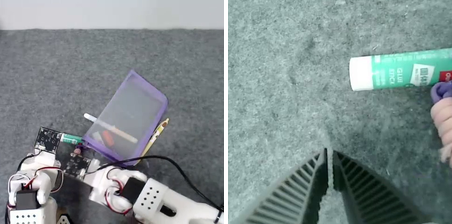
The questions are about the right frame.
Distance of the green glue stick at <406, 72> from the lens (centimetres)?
13.6
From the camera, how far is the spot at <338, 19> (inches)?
6.9
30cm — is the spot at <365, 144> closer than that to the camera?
yes
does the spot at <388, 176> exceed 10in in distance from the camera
no
